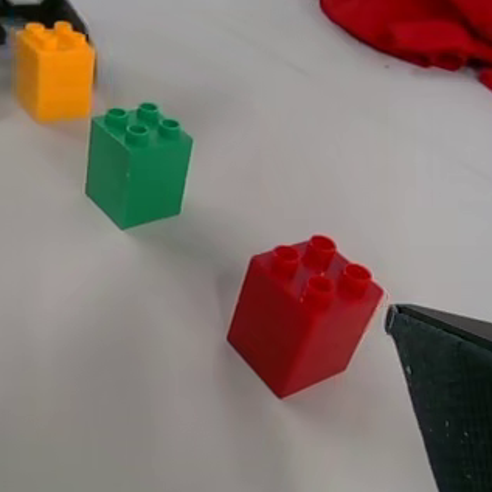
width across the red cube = 1.8 in
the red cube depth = 7.1 in
